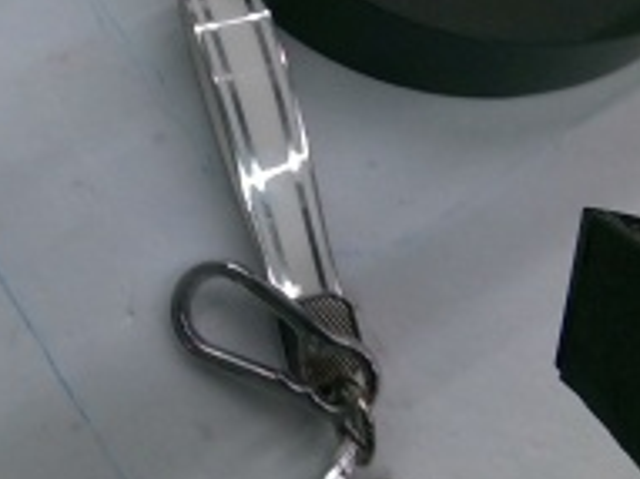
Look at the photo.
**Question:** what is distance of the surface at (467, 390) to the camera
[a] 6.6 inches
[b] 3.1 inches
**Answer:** [a]

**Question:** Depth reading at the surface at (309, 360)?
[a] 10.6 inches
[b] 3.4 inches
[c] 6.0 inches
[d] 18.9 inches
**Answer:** [c]

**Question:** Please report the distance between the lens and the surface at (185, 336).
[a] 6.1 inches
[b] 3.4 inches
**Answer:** [a]

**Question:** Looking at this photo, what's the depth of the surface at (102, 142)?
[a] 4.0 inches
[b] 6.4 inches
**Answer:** [b]

